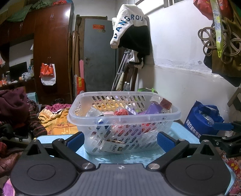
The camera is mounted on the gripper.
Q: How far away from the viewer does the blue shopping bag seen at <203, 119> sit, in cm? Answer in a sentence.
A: The blue shopping bag seen at <203, 119> lies at roughly 56.0 cm from the camera.
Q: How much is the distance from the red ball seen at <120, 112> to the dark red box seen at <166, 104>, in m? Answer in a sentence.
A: In the real scene, the red ball seen at <120, 112> and the dark red box seen at <166, 104> are separated by 0.134 m, point to point.
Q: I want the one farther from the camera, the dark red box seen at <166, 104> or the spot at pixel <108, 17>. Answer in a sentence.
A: Comparing how far the dark red box seen at <166, 104> and the spot at pixel <108, 17> are from the camera, the farther is the spot at pixel <108, 17>.
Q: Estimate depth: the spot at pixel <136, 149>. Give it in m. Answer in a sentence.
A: The spot at pixel <136, 149> is at a depth of 0.298 m.
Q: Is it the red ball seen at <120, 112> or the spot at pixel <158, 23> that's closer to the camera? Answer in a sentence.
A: Of the spot at pixel <158, 23> and the red ball seen at <120, 112>, the one nearer the lens is the red ball seen at <120, 112>.
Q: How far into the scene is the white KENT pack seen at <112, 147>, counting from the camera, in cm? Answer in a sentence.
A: In this image, the depth of the white KENT pack seen at <112, 147> is roughly 27.7 cm.
